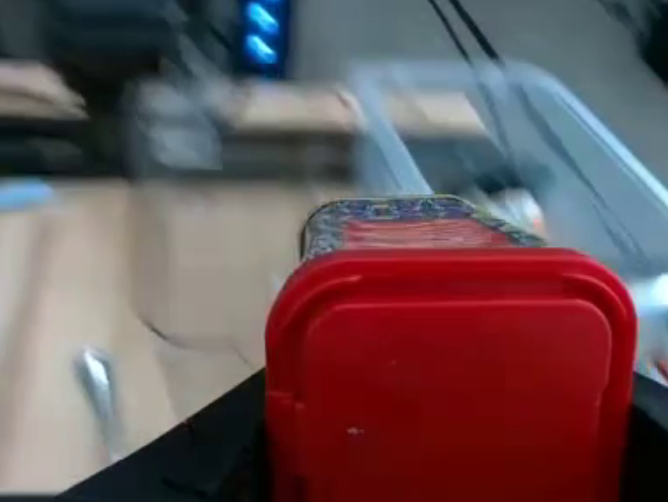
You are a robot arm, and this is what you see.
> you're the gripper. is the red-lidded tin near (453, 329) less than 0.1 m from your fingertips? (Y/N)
Y
